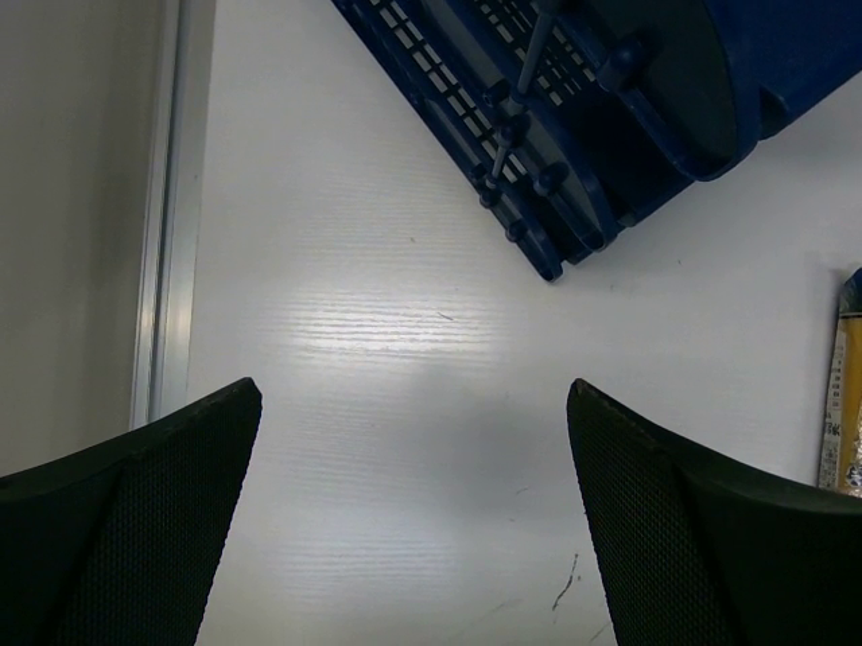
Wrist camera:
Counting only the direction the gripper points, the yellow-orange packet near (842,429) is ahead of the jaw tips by 8.4 cm.
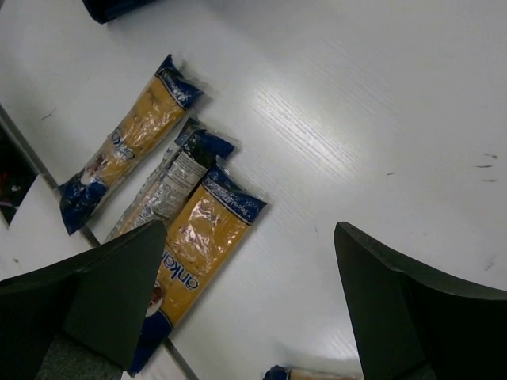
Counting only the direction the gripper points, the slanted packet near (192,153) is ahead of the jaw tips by 18.7 cm.
